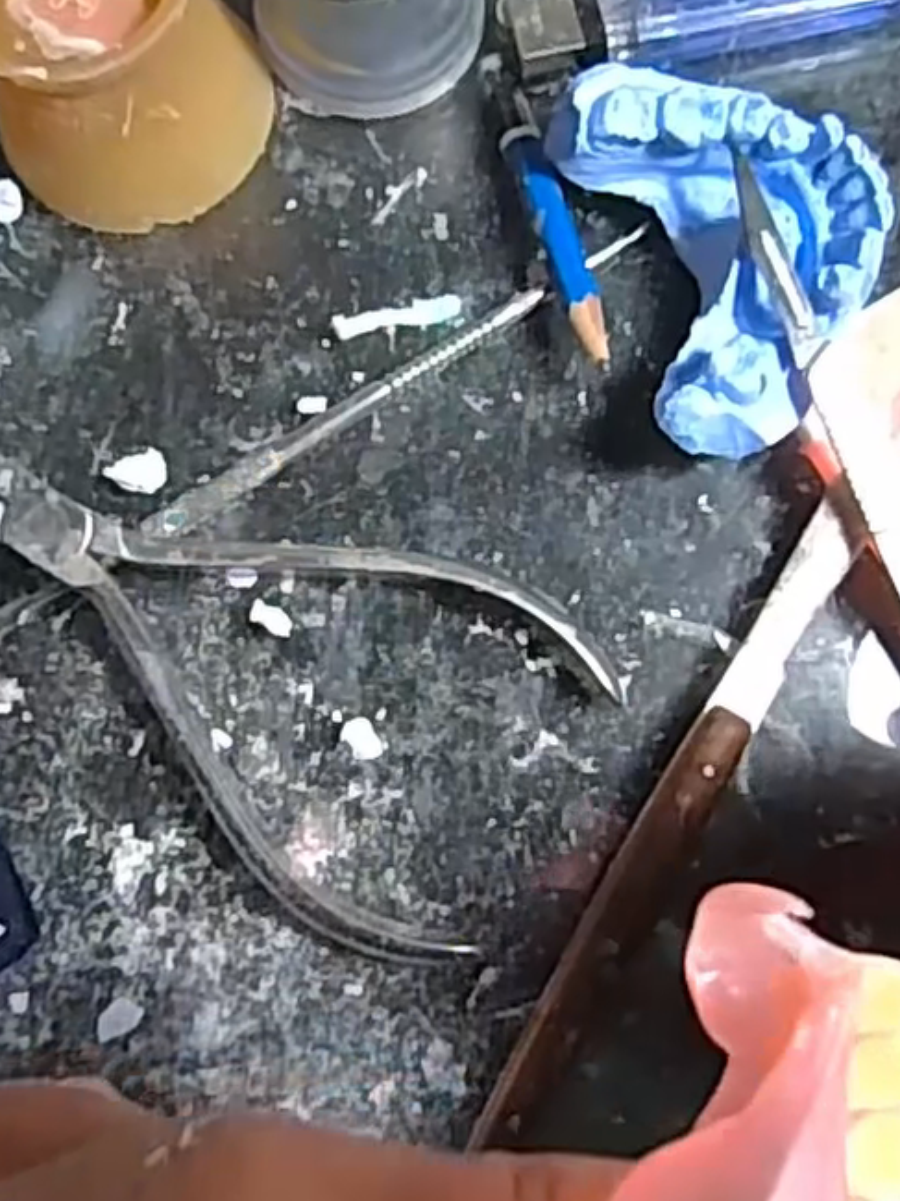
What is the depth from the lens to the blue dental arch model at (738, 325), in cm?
21.2
